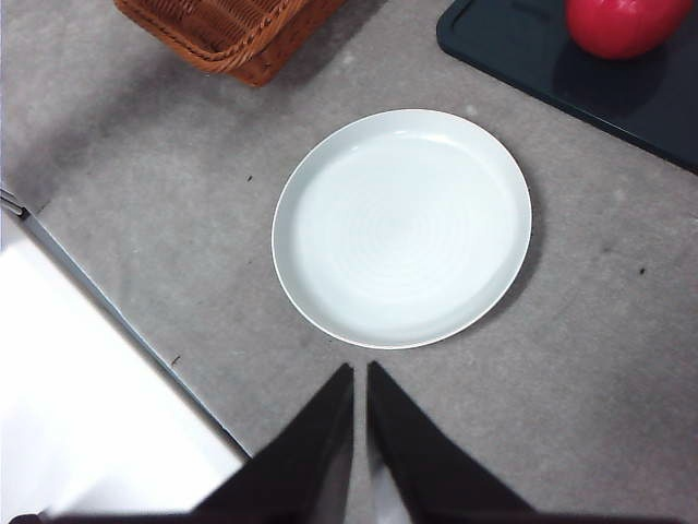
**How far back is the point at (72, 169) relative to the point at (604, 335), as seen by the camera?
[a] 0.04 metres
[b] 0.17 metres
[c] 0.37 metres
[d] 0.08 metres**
b

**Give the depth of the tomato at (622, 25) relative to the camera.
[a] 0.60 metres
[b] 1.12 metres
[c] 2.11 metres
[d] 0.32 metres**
d

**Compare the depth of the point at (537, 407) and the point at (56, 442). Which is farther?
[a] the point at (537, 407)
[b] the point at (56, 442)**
b

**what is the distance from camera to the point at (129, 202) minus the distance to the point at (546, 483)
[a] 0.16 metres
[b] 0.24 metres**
a

